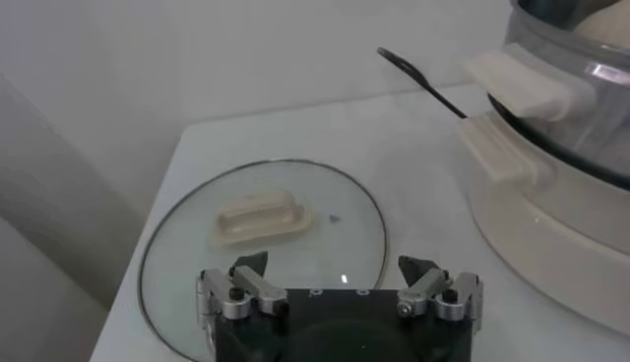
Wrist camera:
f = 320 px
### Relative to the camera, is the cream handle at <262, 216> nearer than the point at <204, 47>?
yes

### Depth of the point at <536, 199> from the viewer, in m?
About 0.26 meters.

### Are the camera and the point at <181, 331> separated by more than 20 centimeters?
yes

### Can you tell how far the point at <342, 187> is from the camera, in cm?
Somewhere near 42 centimeters.

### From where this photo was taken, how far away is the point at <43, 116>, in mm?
547 millimeters from the camera.

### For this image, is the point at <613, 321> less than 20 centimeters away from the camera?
no

